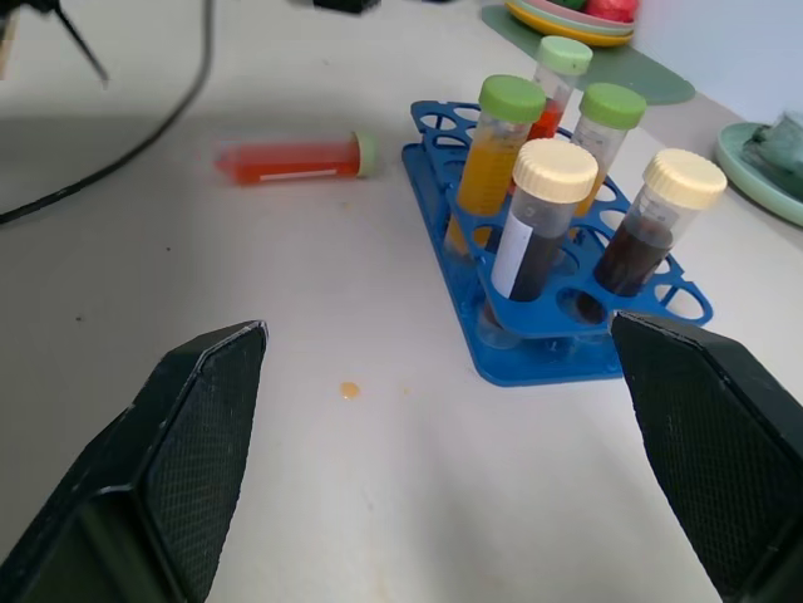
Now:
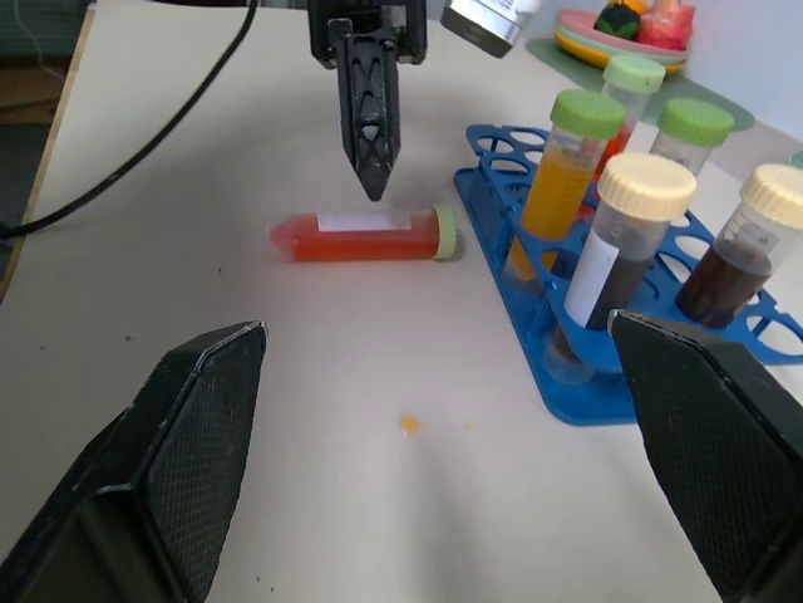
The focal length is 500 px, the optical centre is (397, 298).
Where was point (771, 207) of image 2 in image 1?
[665, 189]
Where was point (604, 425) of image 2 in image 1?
[528, 385]
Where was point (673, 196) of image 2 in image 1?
[576, 181]
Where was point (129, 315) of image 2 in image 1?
[80, 296]
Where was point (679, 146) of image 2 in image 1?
[597, 128]
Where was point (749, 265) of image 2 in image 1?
[652, 240]
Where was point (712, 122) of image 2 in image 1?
[626, 107]
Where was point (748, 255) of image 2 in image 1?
[650, 231]
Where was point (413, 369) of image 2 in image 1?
[355, 340]
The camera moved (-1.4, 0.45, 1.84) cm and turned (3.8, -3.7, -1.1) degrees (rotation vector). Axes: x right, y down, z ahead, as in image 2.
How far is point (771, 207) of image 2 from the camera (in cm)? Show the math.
Match in image 1: (665, 189)
Lens distortion: small
With the camera's turn undone = (665, 189) rotated by (-3.8, 3.7, 1.1) degrees = (706, 225)
Parallax in x = 706 - 771 = -65 px
Pixels from centre = 706 - 397 = 309 px
Depth = (focal length · move right - pixels from centre · move ahead) / parallax = (500 · (-1.4) - 309 · 1.84) / (-65) = (-700 - 568.56) / (-65) = -1268.56 / (-65) = 19.5 cm
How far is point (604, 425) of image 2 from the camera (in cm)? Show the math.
Match in image 1: (528, 385)
Lens distortion: small
With the camera's turn undone = (528, 385) rotated by (-3.8, 3.7, 1.1) degrees = (563, 425)
Parallax in x = 563 - 604 = -41 px
Pixels from centre = 563 - 397 = 166 px
Depth = (focal length · move right - pixels from centre · move ahead) / parallax = (500 · (-1.4) - 166 · 1.84) / (-41) = (-700 - 305.44) / (-41) = -1005.44 / (-41) = 24.5 cm
